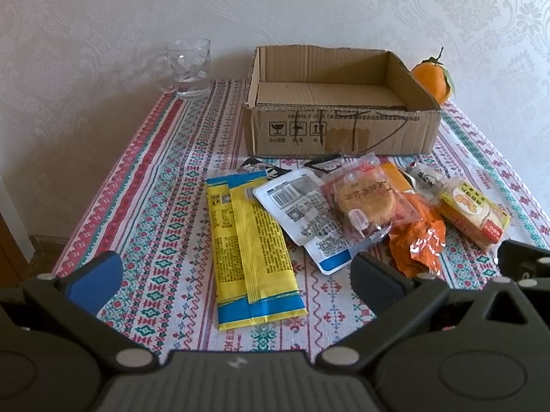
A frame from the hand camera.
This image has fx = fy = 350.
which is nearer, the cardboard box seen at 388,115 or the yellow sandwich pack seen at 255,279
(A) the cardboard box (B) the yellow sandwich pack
(B) the yellow sandwich pack
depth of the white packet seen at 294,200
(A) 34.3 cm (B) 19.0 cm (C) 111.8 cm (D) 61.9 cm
(A) 34.3 cm
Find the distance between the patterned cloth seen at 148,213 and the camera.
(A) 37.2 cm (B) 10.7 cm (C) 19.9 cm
(A) 37.2 cm
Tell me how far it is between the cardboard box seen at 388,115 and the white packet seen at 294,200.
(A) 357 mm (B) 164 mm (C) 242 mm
(B) 164 mm
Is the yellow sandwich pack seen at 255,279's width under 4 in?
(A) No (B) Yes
(B) Yes
